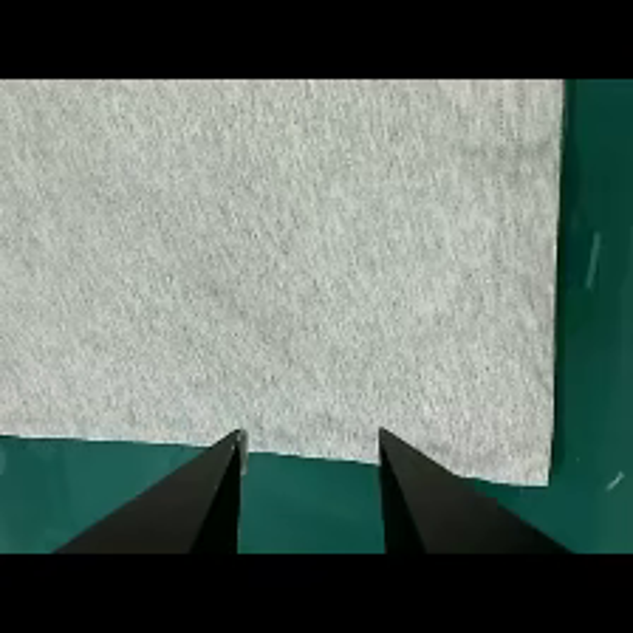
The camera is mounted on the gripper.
Question: For this image, determine the depth of the spot at [103, 298]. I need it in centimeters. Number only.
Answer: 31.4

Question: What's the z-distance of the spot at [258, 405] from the camera, in centimeters? Number only.
Answer: 30.8

Question: how far is the spot at [103, 298] from the spot at [300, 532] in real life
I need it in centimeters. Number only.
Answer: 15.4

Question: Find the real distance, not the image one, between the spot at [380, 363] and the spot at [137, 151]. I need it in centimeters. Number only.
Answer: 14.1

Question: what is distance between the spot at [360, 326] and the spot at [258, 405]
I need it in centimeters. Number only.
Answer: 6.4

